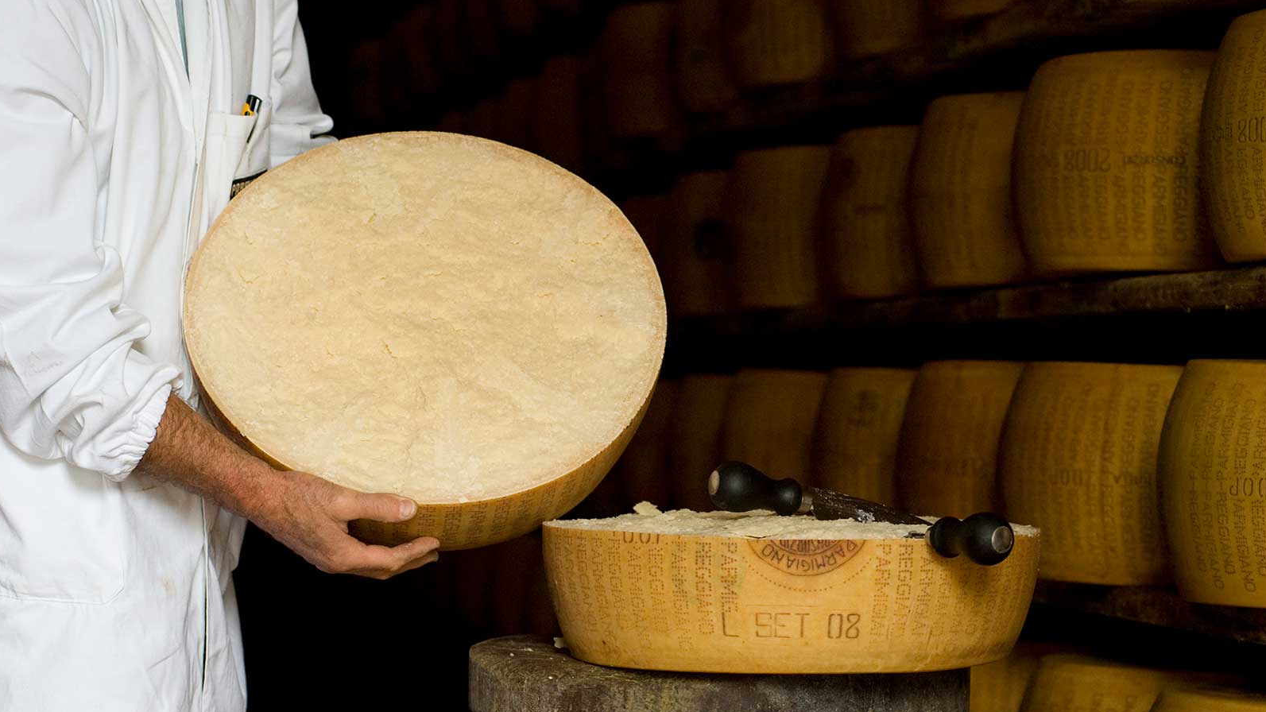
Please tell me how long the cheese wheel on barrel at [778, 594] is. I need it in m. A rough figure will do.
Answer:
approximately 0.4 m
